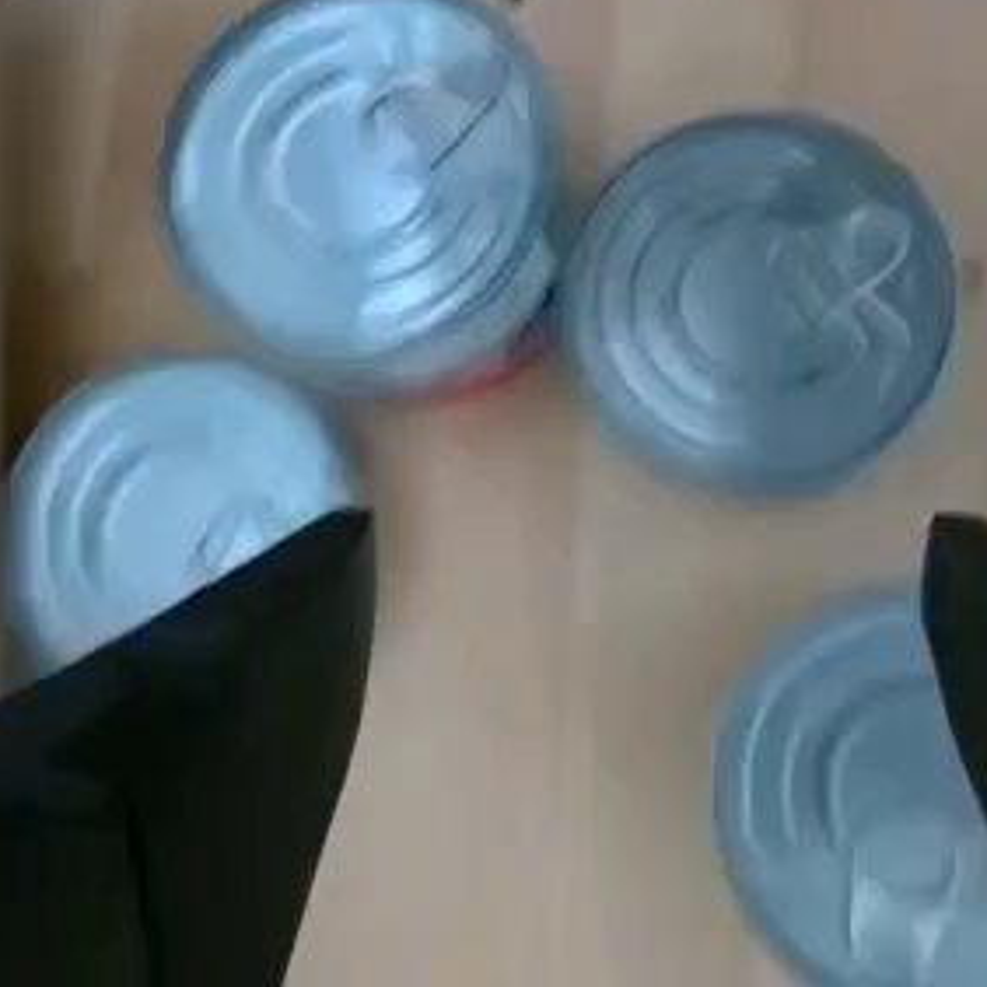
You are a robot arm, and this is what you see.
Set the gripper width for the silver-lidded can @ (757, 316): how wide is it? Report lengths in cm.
8.5 centimeters
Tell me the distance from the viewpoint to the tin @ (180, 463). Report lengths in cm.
26.3 centimeters
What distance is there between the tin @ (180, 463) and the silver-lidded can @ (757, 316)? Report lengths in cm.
13.6 centimeters
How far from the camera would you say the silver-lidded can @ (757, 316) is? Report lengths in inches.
9.8 inches
